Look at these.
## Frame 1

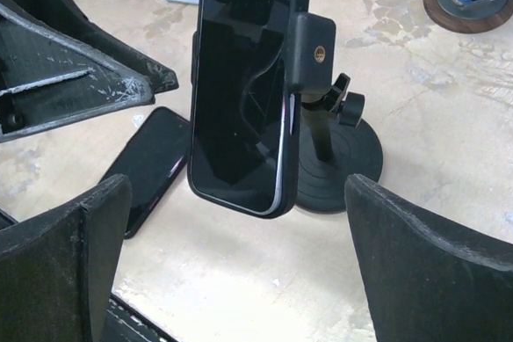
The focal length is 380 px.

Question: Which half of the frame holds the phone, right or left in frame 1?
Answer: left

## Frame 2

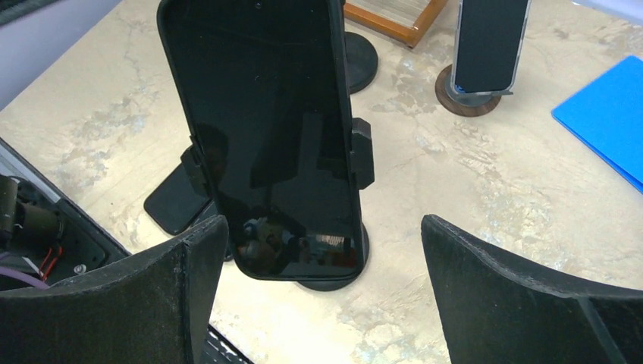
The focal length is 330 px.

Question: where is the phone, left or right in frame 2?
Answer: right

